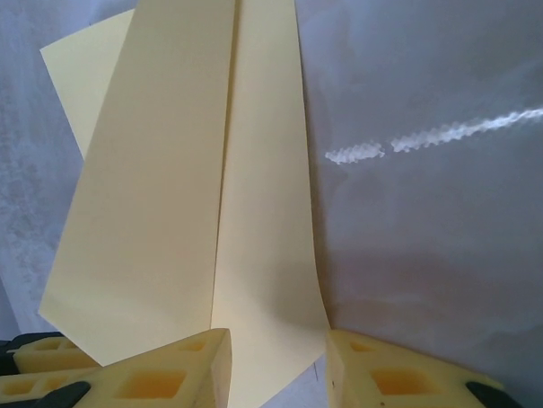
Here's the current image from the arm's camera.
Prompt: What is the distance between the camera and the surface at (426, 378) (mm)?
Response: About 65 mm

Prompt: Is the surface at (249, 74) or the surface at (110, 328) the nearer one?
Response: The surface at (249, 74)

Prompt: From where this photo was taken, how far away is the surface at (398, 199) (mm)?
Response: About 69 mm

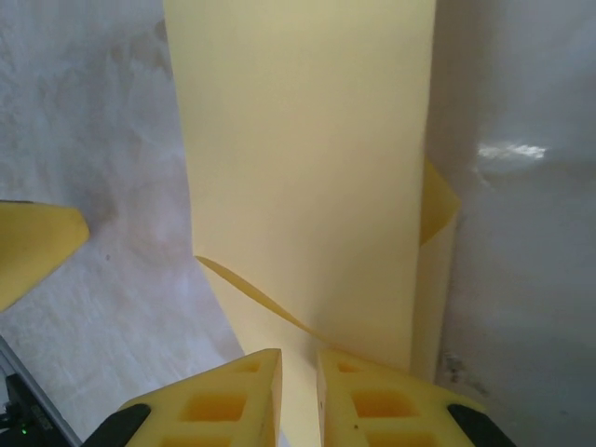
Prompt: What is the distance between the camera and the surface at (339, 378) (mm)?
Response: About 72 mm

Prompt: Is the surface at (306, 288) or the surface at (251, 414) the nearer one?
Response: The surface at (251, 414)

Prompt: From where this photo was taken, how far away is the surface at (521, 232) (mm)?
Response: About 71 mm

